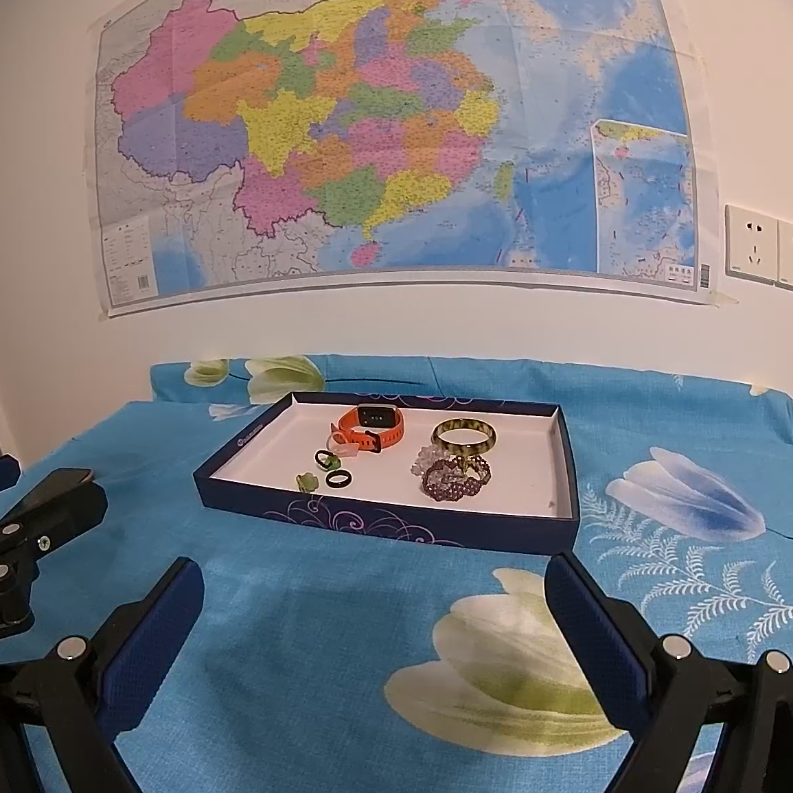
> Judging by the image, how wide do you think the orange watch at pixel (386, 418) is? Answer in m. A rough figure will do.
About 0.07 meters.
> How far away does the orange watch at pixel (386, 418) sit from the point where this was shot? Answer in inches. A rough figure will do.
About 17 inches.
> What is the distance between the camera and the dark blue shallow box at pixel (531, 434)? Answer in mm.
About 403 millimeters.
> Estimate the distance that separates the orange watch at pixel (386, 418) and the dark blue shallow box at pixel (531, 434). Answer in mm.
About 150 millimeters.
